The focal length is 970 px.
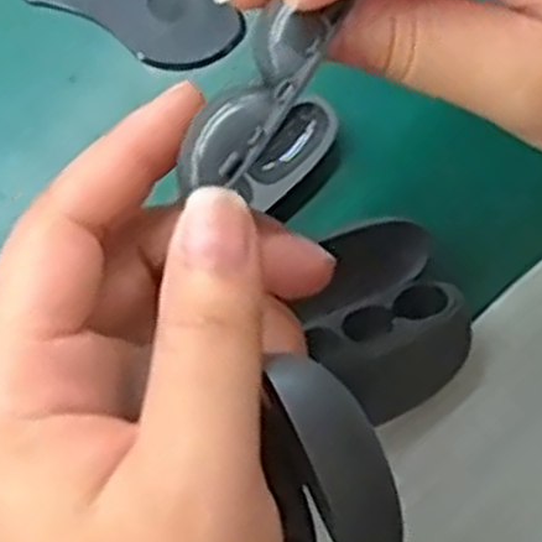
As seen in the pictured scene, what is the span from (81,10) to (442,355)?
15.5 centimetres

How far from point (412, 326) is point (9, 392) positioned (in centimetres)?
12.4

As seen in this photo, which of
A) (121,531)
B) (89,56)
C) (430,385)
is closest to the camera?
(121,531)

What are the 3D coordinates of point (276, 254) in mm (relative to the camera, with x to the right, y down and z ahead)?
(1, -4, 210)

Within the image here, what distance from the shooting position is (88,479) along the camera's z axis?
175 millimetres

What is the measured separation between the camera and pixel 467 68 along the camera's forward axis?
0.643 ft

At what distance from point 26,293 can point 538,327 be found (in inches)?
6.51

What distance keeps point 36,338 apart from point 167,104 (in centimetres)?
5.6

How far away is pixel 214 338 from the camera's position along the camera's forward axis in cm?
17.7

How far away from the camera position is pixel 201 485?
0.562ft

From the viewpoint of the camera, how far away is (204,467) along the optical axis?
17.2 centimetres

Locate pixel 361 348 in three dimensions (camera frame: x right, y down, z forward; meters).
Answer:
(0.024, 0.021, 0.265)

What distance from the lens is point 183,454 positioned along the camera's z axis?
17.2cm

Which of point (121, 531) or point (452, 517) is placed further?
point (452, 517)

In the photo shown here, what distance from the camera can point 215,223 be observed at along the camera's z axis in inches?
7.21

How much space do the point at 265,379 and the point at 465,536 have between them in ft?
0.426

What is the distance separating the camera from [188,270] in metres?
0.183

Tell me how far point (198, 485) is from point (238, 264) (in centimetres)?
4.1

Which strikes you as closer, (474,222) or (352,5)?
(352,5)

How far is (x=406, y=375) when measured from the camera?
0.883ft

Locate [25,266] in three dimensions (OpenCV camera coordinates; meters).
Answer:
(-0.048, -0.001, 0.188)

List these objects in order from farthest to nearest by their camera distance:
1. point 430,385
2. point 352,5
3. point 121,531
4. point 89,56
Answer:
point 89,56 → point 430,385 → point 352,5 → point 121,531
